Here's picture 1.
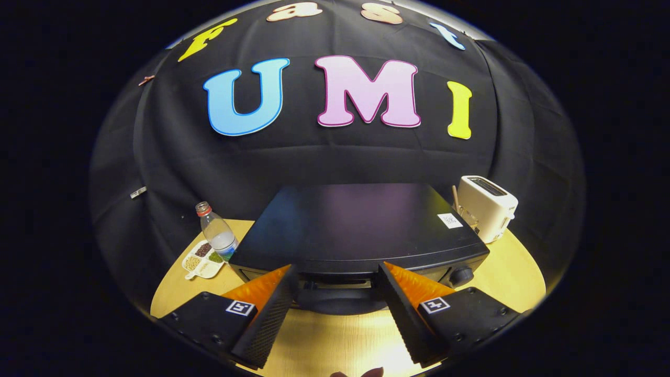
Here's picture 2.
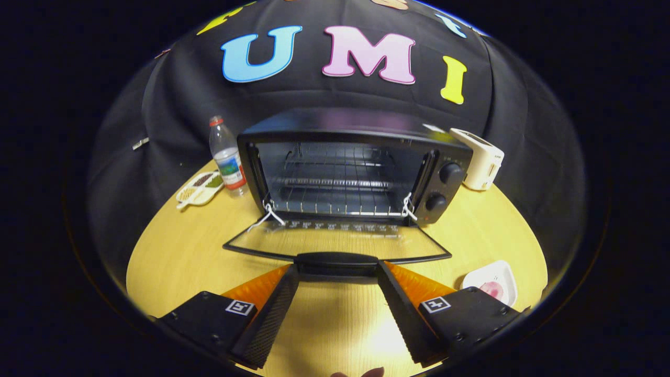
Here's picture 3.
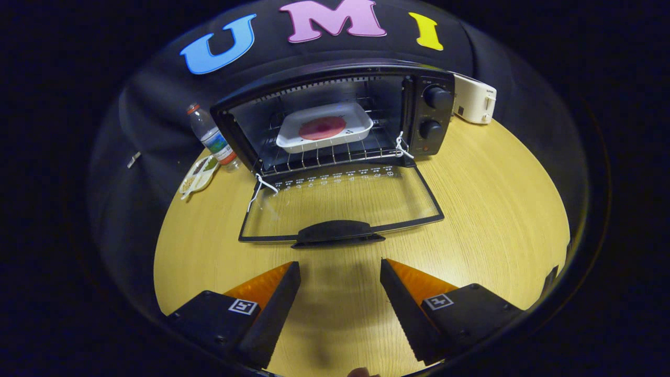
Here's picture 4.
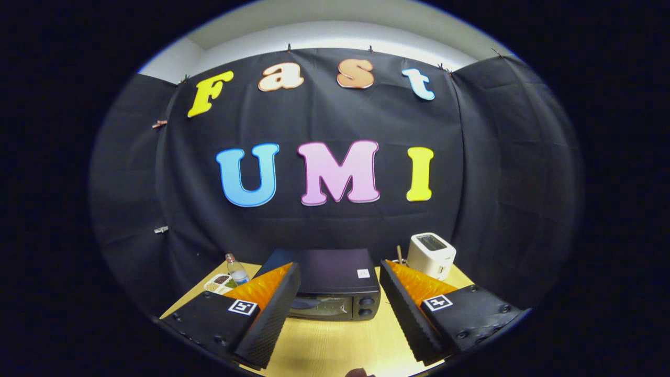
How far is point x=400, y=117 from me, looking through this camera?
760 mm
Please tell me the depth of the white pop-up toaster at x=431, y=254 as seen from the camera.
499 mm
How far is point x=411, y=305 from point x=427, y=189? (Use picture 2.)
202 mm
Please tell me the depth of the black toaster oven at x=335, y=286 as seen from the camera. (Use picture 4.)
360 mm
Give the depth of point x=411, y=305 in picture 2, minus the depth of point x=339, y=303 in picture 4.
-257 mm
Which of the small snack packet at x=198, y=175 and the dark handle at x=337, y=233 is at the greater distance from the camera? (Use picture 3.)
The small snack packet
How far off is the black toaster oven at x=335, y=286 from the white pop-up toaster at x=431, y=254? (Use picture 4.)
367 mm
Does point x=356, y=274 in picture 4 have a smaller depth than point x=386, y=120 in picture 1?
Yes
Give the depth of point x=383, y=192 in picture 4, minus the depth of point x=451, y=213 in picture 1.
571 mm
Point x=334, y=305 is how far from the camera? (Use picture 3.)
146 mm
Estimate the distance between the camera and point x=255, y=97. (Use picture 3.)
143 mm
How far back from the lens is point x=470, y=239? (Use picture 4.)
802 mm
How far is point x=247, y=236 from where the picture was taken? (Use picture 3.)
206 mm
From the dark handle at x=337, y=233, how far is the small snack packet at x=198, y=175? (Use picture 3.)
517 mm
